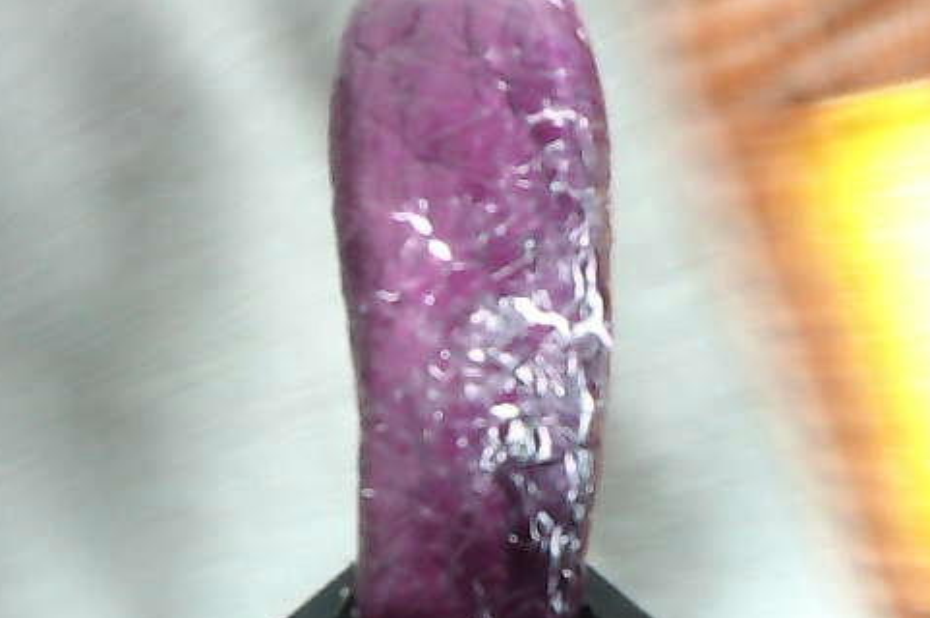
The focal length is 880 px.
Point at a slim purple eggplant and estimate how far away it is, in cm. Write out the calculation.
Position in the image: (470, 147)
Edge pixels: (361, 414), (600, 411)
Size in pixels = √((600 − 361)² + (414 − 411)²) = 239 px
Physical size ≈ 2.6 cm
Depth = focal length × physical size / size in pixels = 880 × 2.6 / 239 = 9.6 cm
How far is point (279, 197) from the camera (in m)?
0.299
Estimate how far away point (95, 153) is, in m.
0.275
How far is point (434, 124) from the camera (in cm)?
8.7
